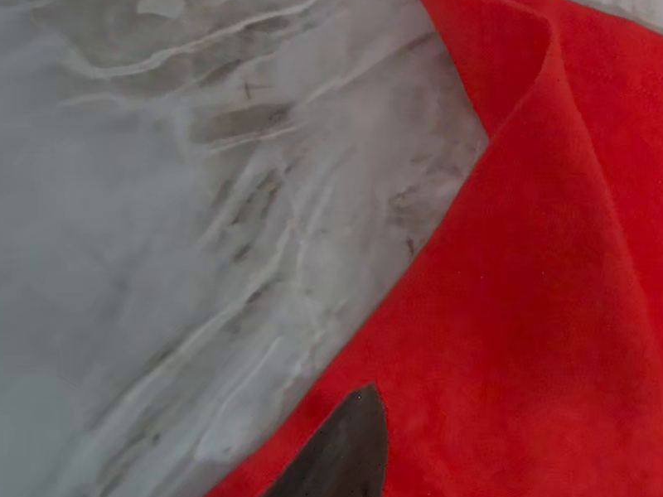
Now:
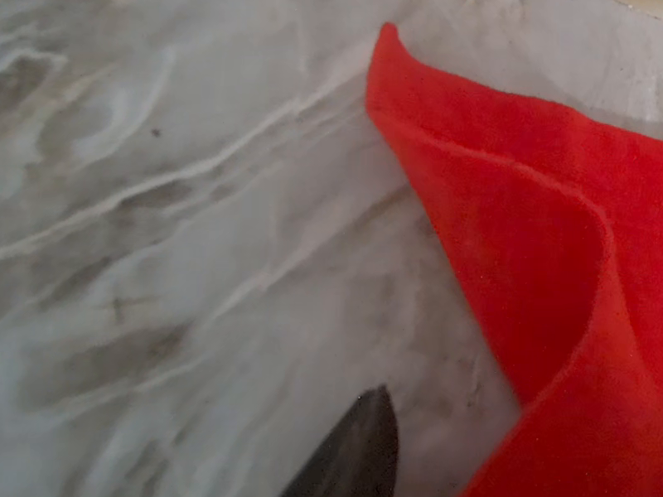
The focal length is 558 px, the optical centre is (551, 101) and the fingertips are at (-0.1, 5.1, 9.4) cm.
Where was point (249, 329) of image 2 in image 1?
[330, 111]
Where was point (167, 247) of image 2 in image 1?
[276, 56]
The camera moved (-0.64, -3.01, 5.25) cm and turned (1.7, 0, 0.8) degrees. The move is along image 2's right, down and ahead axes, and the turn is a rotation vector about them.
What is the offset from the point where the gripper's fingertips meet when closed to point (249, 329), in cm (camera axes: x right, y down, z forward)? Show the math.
In image 1: (330, 111)
Lens distortion: small
With the camera's turn undone = (330, 111) rotated by (-1.7, 0, -0.8) degrees = (330, 131)
Parallax in y = 131 - 329 = -198 px
Pixels from centre = 131 - 101 = 30 px
Depth = (focal length · move down - pixels from centre · move ahead) / parallax = (558 · (-3.01) - 30 · 5.25) / (-198) = (-1679.58 - 157.5) / (-198) = -1837.08 / (-198) = 9.3 cm
Right of the camera ≈ -5.0 cm
Down from the camera ≈ 3.5 cm
Offset = (right, down, depth) - fingertips = (-5.0, 3.5, 9.3) - (-0.1, 5.1, 9.4) = (-4.9, -1.6, -0.1) cm
If I closed now, would that point be between the fingertips? maybe
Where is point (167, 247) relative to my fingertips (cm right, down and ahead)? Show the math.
In image 1: (276, 56)
Lens distortion: small, but non-square pixels can throw off triangulation
Depth ≈ 9.9 cm
Right of the camera ≈ -6.8 cm
Down from the camera ≈ 2.4 cm
Offset = (right, down, depth) - fingertips = (-6.8, 2.4, 9.9) - (-0.1, 5.1, 9.4) = (-6.7, -2.7, 0.5) cm
If I closed now, would that point be between the fingertips? no
